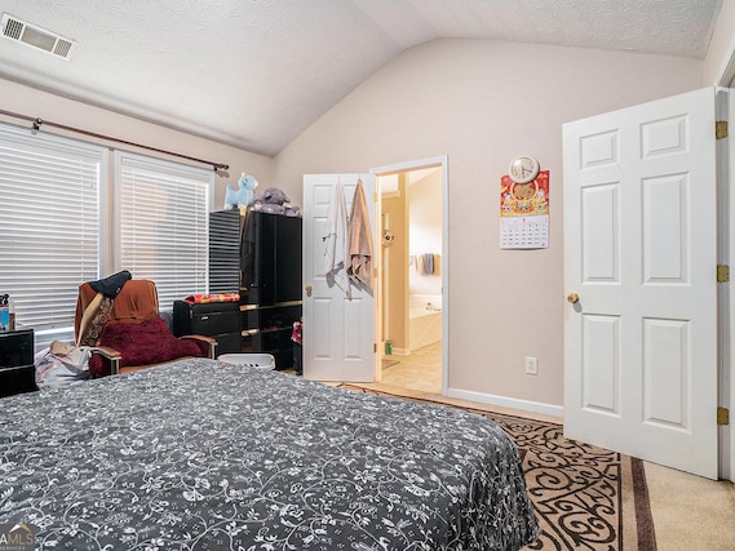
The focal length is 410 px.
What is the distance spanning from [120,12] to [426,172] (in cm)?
459

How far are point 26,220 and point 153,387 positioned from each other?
2304 mm

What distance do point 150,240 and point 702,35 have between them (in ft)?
13.8

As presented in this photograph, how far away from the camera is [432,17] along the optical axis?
323 centimetres

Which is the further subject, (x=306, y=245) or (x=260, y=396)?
(x=306, y=245)

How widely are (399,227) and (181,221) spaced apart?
9.04ft

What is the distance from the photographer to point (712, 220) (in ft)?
6.88

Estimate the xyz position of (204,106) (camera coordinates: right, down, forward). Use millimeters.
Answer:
(-1440, -1496, 3661)

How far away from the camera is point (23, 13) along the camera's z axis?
2445mm

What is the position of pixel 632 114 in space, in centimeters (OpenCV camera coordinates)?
(150, -91, 235)

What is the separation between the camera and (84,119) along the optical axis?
3234 millimetres

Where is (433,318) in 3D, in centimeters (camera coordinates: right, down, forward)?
(100, 65, 628)

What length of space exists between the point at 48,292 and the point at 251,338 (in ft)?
5.33

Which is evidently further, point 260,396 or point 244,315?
point 244,315

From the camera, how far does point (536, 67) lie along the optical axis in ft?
10.2

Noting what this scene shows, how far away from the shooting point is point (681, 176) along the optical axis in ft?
7.20

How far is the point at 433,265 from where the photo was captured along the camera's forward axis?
6.70m

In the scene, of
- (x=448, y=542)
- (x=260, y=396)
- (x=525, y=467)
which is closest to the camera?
(x=448, y=542)

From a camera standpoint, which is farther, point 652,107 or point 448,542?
point 652,107

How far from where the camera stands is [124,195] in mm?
3545

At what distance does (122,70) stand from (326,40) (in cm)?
157

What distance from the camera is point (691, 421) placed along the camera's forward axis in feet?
7.07

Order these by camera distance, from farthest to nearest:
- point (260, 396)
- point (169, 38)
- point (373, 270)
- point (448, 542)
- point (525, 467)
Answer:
point (373, 270) > point (169, 38) > point (525, 467) > point (260, 396) > point (448, 542)
